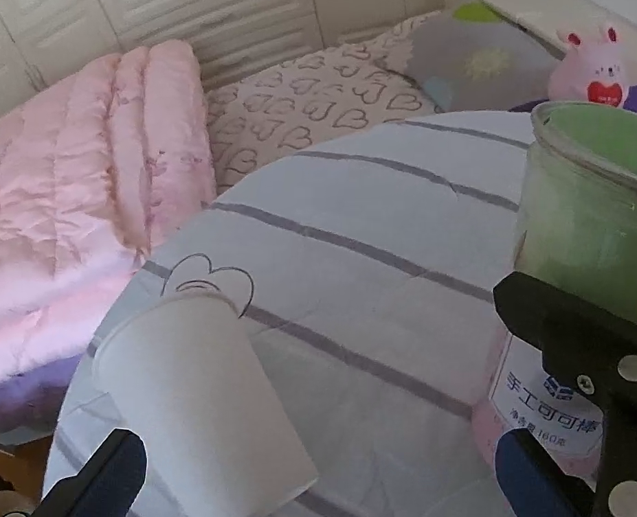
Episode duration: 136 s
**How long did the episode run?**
It ran for 136 s.

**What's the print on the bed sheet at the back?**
It has outlined hearts on a pale background.

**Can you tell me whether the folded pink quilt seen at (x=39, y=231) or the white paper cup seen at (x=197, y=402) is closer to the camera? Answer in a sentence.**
Of the folded pink quilt seen at (x=39, y=231) and the white paper cup seen at (x=197, y=402), the camera is closer to the white paper cup.

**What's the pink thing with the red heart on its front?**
A small bunny figure

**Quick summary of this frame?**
A gripper is over a cloth-covered round table with a cup and a plastic jar on it, next to a bed with folded bedding.

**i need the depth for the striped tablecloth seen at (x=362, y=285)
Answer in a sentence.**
The photo places the striped tablecloth seen at (x=362, y=285) at a depth of 223mm.

